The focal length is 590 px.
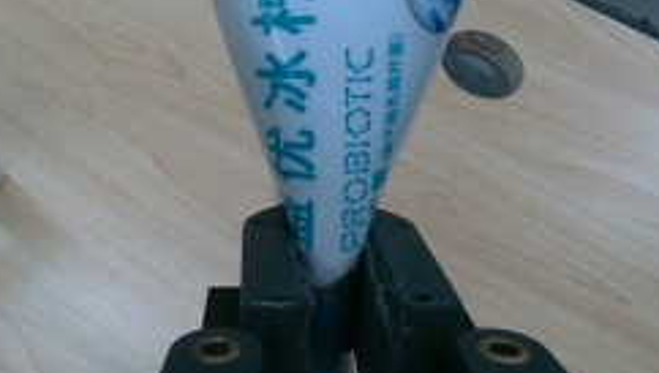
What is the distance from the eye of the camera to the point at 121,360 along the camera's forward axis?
23.1cm

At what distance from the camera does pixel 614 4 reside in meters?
1.34

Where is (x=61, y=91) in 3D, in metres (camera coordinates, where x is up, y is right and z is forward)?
(0.048, -0.134, 0.285)

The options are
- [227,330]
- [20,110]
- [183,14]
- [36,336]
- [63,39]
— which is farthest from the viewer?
[183,14]

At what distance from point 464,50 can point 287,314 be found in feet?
1.01

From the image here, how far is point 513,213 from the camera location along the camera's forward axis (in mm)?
306

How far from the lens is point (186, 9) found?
0.33m

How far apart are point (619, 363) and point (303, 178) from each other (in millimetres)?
253

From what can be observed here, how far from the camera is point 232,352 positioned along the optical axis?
0.07m

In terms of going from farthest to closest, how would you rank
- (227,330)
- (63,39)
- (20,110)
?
(63,39), (20,110), (227,330)

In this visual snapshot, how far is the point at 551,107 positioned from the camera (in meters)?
0.35

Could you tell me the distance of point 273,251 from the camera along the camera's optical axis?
0.09 m

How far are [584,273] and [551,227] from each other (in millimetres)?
27

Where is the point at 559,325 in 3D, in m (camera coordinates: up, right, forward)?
(-0.064, 0.105, 0.281)

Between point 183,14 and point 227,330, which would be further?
point 183,14

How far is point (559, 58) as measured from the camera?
0.37 metres

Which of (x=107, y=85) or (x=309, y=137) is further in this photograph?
(x=107, y=85)

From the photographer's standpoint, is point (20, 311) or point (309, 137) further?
point (20, 311)

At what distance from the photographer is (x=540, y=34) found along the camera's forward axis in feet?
1.22

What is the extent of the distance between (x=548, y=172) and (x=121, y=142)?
0.22 m

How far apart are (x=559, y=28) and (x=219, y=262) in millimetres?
256

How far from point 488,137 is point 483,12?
92 mm

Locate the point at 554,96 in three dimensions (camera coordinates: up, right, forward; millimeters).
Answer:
(50, 125, 350)
